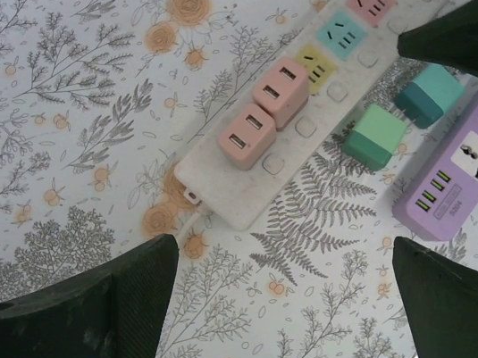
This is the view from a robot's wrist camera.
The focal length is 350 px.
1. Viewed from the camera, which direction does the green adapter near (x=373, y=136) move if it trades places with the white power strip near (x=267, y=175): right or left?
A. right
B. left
B
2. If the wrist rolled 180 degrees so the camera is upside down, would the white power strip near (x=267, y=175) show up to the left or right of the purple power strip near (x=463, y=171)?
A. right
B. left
A
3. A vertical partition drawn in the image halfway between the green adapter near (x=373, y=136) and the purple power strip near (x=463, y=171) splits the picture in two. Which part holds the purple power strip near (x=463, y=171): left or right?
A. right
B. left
A
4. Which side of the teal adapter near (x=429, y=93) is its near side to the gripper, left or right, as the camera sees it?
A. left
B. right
A
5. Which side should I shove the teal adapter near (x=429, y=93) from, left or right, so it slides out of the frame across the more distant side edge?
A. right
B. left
A
